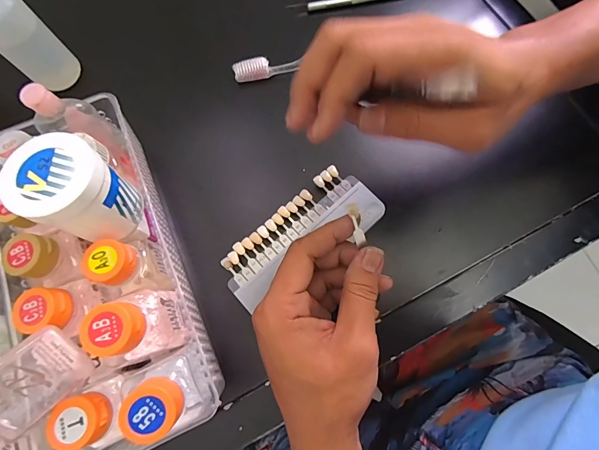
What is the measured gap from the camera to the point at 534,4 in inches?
14.09

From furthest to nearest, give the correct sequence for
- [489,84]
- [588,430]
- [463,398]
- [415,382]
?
[415,382] > [463,398] > [588,430] > [489,84]

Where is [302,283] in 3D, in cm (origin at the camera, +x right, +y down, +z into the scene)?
(0.3, 3.8, 22.5)

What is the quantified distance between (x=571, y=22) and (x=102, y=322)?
0.35m

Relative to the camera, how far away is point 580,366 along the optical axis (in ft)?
1.34

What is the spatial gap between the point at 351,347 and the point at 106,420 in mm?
156

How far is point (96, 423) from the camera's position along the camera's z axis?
0.717ft

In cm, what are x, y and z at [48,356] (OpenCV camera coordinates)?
(-14.6, 7.7, 21.7)

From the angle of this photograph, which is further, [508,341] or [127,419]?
[508,341]

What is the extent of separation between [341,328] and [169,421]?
0.11m

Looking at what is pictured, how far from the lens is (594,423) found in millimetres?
237

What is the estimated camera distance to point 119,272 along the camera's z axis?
24.4cm

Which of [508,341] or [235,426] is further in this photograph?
[508,341]

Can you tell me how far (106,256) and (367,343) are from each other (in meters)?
0.18

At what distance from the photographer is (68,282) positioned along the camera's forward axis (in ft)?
0.90

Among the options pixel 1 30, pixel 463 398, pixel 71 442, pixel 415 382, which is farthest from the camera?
pixel 415 382

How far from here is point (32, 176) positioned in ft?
0.72

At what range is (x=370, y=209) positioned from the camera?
1.014 feet

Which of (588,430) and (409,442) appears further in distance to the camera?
(409,442)

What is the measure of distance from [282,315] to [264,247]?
10.3 cm

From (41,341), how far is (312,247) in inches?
6.76

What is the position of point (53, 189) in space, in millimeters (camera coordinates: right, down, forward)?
(-143, -21, 215)

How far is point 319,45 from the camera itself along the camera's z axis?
190 mm
